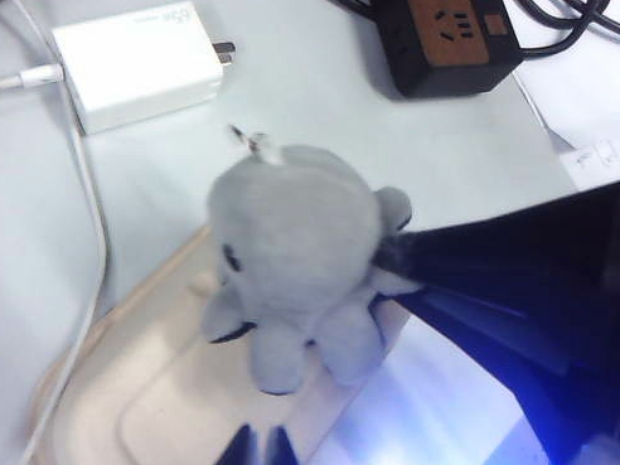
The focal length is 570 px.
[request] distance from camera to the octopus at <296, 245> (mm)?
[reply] That's 175 millimetres.
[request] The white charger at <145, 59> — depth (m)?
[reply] Estimated at 0.263 metres.
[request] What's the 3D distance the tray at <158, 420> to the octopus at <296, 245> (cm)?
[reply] approx 12.2 centimetres
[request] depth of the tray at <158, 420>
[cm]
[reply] Depth: 24.9 centimetres.
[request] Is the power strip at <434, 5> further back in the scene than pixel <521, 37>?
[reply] no
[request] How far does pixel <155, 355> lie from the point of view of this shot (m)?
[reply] I'd say 0.253 metres.
